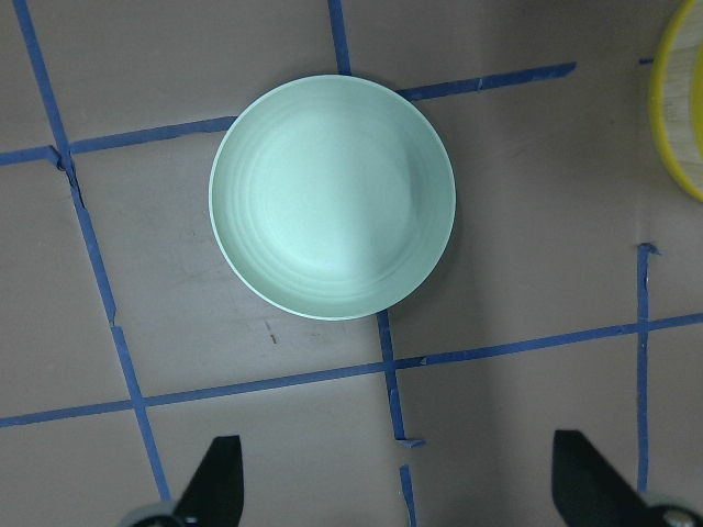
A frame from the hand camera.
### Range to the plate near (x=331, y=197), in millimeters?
432 millimeters

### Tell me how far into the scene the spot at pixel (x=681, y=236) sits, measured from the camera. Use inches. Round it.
18 inches

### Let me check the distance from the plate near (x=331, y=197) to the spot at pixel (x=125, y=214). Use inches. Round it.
7 inches

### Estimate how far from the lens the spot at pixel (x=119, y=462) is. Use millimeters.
502 millimeters

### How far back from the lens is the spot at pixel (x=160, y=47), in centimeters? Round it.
40 centimeters

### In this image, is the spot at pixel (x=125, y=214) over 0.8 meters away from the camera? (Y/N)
N

